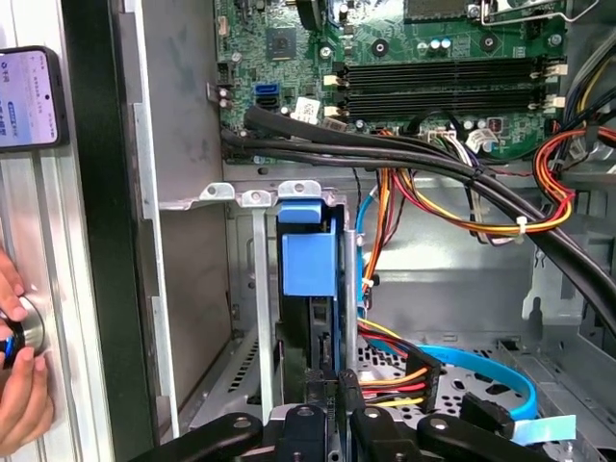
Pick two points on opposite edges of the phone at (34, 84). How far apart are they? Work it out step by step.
True span ≈ 8.0 cm
Edges: (34, 46), (34, 148)
Span in the image = 148 − 46 = 102 px
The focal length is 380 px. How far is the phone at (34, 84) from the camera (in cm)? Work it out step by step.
Depth = focal length × true span ÷ span in the image = 380 × 8.0 ÷ 102 = 29.8 cm
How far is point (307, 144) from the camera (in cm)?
22.0
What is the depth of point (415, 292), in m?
0.31
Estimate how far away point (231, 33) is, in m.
0.28
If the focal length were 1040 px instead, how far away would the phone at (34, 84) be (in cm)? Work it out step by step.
Depth = focal length × true span ÷ span in the image = 1040 × 8.0 ÷ 102 = 81.6 cm
